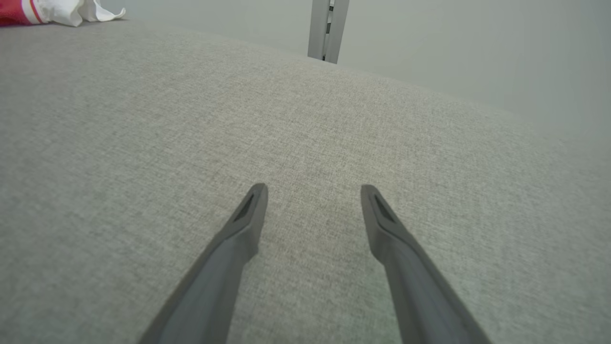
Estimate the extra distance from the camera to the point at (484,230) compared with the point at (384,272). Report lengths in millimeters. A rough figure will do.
21
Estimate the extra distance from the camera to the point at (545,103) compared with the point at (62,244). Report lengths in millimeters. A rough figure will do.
389
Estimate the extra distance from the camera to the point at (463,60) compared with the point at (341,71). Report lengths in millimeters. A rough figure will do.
220
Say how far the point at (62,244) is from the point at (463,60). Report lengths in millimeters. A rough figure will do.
637
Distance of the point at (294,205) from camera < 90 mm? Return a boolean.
False
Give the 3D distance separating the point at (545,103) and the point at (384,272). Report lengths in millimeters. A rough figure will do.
640
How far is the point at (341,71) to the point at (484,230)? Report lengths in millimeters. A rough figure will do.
209
